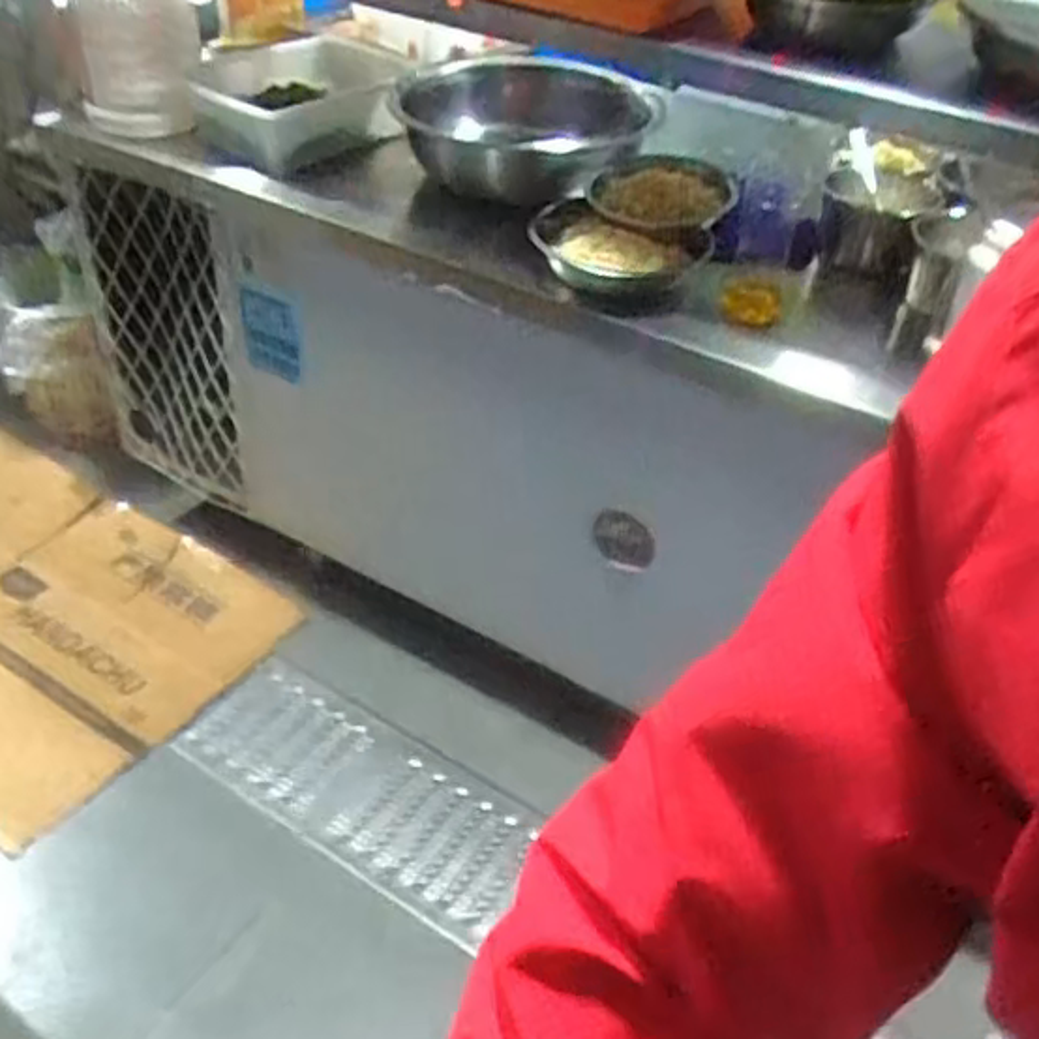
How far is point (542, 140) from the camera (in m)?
1.463
